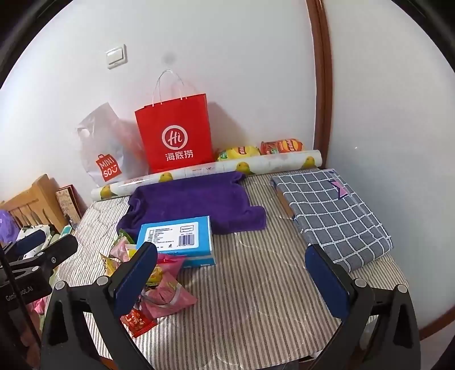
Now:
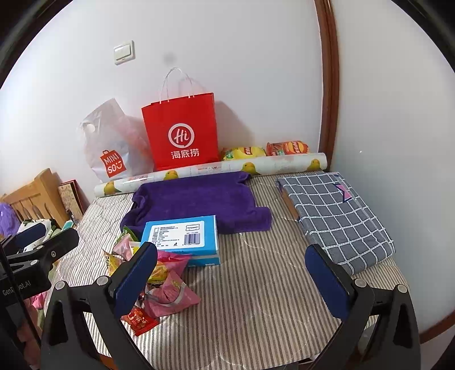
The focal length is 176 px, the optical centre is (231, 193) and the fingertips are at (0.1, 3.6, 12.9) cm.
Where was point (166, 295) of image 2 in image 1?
[161, 296]
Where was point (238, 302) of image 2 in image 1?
[234, 302]
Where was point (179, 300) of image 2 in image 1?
[174, 301]
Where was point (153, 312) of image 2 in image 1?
[150, 313]
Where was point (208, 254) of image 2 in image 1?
[202, 255]
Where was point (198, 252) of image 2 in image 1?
[192, 252]
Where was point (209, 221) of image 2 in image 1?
[203, 222]
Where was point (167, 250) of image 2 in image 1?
[161, 251]
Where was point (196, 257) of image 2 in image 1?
[191, 258]
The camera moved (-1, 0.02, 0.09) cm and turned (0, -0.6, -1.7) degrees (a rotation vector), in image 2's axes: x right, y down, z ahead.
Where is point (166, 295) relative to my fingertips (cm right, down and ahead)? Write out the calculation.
Match in image 1: (161, 296)
Lens distortion: too large to triangulate
Depth: about 22.7 cm
Right of the camera: about -10.2 cm
Down from the camera: about 15.9 cm
From the fingertips = (right, down, depth) - fingertips = (-10.2, 15.9, 22.7) - (0.1, 3.6, 12.9) = (-10.3, 12.3, 9.8) cm
Between the fingers? no
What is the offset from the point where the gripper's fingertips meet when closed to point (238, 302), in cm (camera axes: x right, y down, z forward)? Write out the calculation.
Match in image 1: (234, 302)
Lens distortion: too large to triangulate
Depth: about 26.3 cm
Right of the camera: about 1.3 cm
Down from the camera: about 18.9 cm
From the fingertips = (right, down, depth) - fingertips = (1.3, 18.9, 26.3) - (0.1, 3.6, 12.9) = (1.2, 15.3, 13.4) cm
Between the fingers? no
